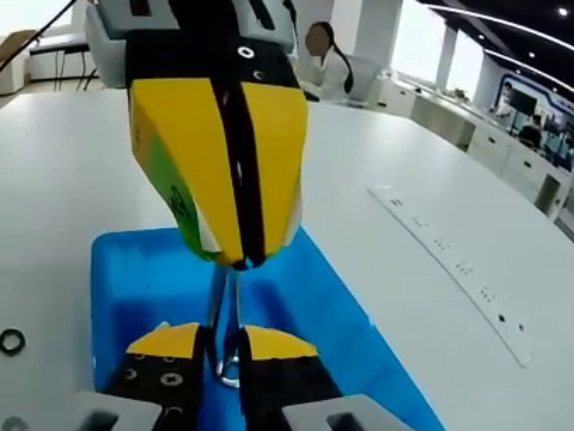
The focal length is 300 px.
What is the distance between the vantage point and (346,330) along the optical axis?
144 millimetres

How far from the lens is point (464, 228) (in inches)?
14.47

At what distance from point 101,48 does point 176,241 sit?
0.109m

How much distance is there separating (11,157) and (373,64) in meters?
2.473

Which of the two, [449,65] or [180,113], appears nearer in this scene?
[180,113]

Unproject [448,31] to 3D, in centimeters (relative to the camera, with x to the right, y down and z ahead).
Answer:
(344.1, -342.9, 447.1)

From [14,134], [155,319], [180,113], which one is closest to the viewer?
[180,113]

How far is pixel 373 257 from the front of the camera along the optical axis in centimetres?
26.8

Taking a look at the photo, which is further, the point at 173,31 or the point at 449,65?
the point at 449,65

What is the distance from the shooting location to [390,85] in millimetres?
2952

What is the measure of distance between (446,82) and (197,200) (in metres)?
6.591

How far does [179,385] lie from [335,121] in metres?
0.651

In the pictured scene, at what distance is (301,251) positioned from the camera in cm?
17.9

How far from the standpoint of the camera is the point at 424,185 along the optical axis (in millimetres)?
458

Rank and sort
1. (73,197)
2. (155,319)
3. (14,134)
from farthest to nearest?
(14,134)
(73,197)
(155,319)

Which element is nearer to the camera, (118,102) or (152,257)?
(152,257)

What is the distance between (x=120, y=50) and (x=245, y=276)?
15.8 cm

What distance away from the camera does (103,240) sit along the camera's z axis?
0.130 meters

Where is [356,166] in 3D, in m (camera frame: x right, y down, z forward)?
(0.108, -0.072, 0.443)

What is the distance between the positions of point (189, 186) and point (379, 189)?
36.2cm

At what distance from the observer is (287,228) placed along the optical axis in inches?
3.07

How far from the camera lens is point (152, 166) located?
76mm

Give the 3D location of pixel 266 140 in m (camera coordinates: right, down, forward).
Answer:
(-0.005, -0.020, 0.078)
